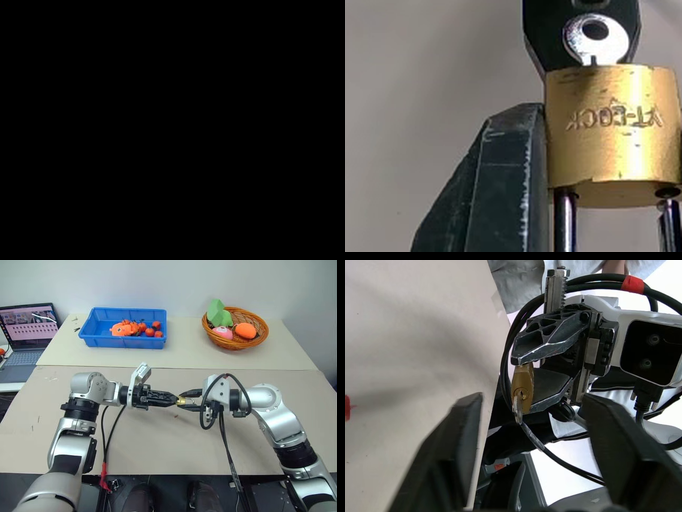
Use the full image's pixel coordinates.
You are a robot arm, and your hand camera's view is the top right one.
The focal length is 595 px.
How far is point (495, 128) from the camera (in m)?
0.09
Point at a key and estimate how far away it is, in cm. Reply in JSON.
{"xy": [595, 43], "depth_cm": 11.5}
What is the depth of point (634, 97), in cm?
10.1
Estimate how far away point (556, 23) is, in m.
0.12
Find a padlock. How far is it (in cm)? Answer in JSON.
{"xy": [612, 134], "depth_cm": 9.7}
